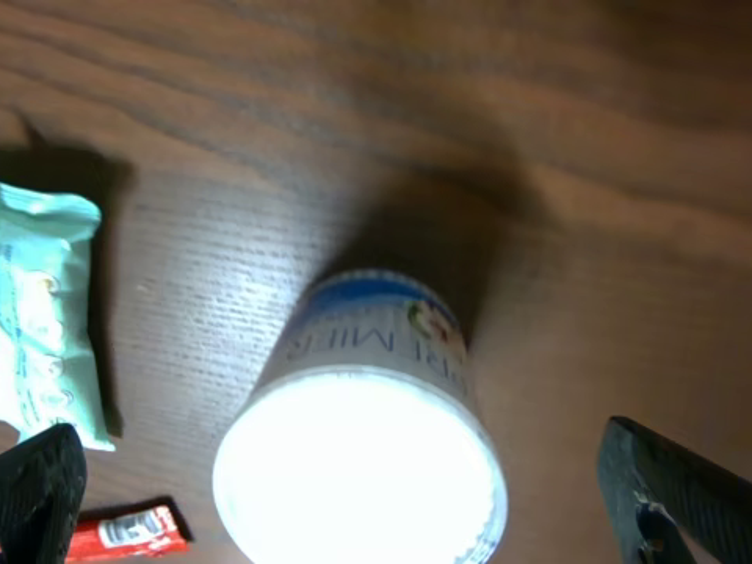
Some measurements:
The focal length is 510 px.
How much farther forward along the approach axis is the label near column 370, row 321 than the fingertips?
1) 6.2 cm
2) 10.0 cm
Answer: 1) 6.2 cm
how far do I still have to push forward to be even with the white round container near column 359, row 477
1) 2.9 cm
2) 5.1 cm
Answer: 1) 2.9 cm
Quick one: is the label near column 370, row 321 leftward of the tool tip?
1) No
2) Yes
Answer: 1) No
